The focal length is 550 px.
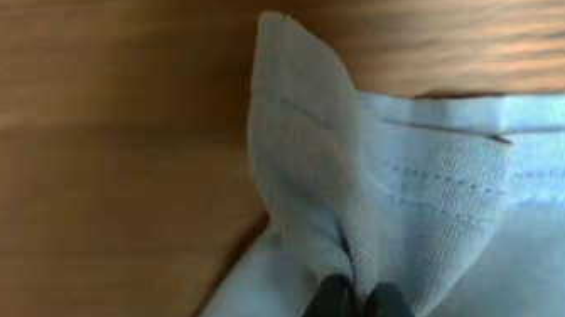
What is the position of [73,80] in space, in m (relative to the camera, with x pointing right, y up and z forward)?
(-0.043, 0.017, 0.121)

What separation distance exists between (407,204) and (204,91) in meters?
0.050

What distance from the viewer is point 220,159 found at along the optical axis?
0.122m

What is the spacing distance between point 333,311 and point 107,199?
6.7 cm

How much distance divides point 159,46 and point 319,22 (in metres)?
0.034

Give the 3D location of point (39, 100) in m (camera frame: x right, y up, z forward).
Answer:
(-0.051, 0.013, 0.124)

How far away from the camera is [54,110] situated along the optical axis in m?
0.124

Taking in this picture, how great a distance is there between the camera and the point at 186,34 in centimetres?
11.5

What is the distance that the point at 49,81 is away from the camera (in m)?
0.122

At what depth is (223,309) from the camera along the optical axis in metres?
0.131

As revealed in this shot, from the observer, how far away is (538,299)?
0.124 m

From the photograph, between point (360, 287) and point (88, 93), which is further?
point (88, 93)

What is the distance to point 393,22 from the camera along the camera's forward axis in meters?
0.108

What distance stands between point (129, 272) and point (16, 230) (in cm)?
2.6

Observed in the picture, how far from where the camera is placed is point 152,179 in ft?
0.411

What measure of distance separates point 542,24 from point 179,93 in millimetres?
77

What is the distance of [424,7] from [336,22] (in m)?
0.018

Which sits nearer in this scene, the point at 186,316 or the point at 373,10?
the point at 373,10

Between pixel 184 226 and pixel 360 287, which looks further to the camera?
pixel 184 226

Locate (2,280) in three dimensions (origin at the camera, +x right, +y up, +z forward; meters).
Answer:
(-0.062, -0.027, 0.137)

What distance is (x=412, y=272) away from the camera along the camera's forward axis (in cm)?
12.3
